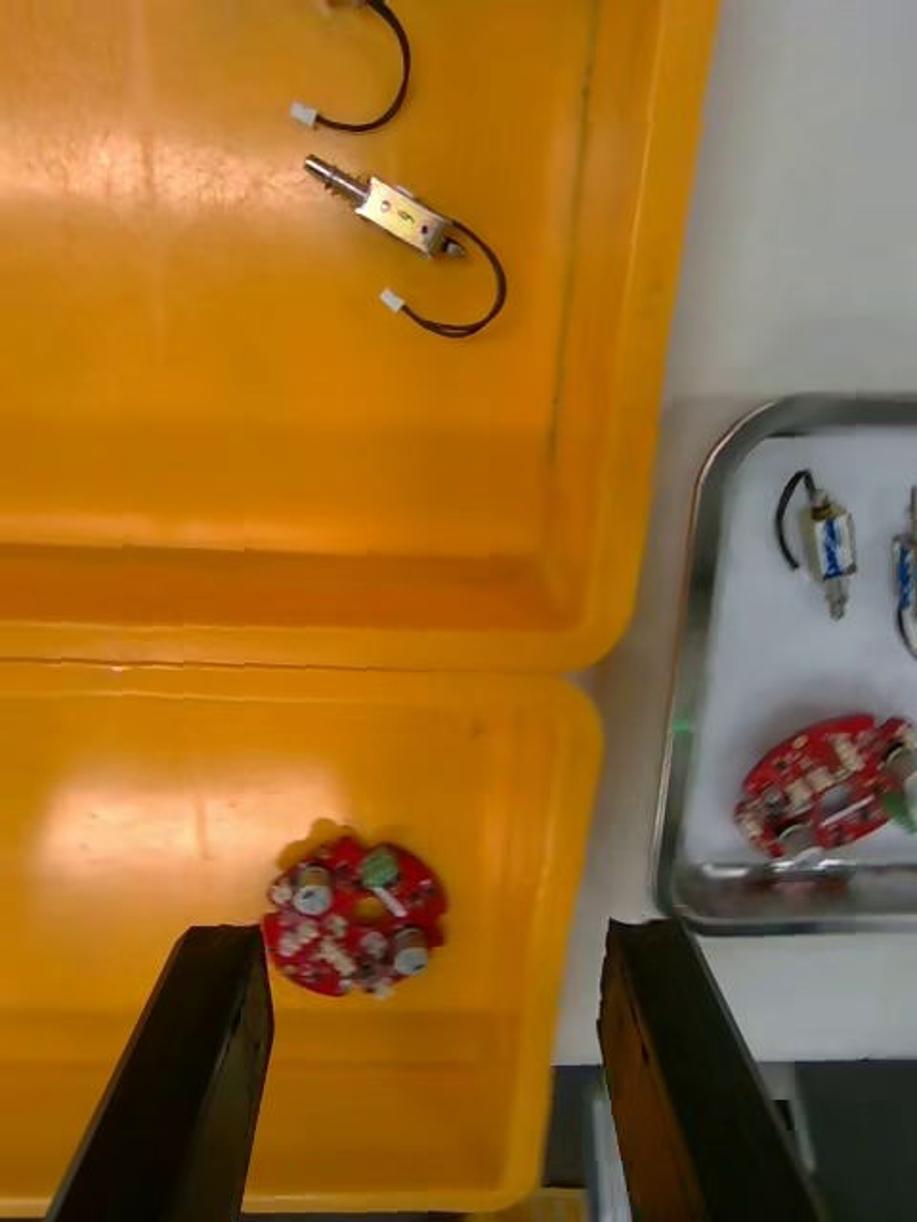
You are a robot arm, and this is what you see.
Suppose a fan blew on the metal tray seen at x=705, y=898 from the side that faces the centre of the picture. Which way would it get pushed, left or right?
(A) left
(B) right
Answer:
(B) right
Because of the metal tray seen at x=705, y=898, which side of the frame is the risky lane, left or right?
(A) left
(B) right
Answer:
(B) right
